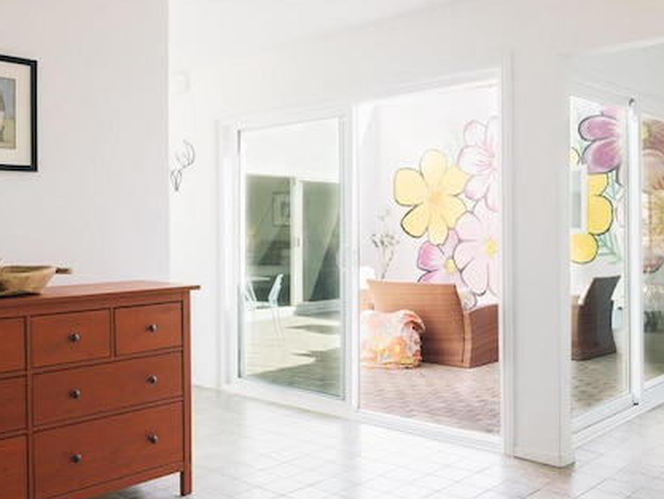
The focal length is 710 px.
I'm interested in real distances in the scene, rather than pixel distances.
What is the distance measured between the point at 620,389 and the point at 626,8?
2365 millimetres

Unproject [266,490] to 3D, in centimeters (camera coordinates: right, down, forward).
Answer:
(-30, 109, 322)

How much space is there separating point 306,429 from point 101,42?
243cm

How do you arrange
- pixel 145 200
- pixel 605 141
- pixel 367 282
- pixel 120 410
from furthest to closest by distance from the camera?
pixel 367 282 > pixel 605 141 > pixel 145 200 > pixel 120 410

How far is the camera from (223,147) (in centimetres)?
514

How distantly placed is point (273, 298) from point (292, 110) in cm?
130

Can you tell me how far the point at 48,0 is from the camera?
3.23m

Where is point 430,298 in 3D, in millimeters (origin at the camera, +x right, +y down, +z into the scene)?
(843, 422, 6058)

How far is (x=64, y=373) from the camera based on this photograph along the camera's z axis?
109 inches

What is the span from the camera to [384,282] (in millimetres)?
6373

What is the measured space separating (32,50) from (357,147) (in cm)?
200

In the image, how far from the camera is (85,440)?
282 cm

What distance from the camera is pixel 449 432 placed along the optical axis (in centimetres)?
399

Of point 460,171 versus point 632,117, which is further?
point 460,171

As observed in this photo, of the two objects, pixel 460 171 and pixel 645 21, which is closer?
pixel 645 21

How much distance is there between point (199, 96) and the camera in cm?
529

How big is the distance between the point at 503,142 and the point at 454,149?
12.7 ft

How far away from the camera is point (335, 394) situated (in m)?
4.61

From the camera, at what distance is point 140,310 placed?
3.00m

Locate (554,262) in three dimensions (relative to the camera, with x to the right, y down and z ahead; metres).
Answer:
(1.09, 0.06, 3.48)

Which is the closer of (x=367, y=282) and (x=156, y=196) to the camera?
(x=156, y=196)

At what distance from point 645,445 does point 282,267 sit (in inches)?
97.3

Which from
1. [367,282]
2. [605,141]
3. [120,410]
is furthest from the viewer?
[367,282]
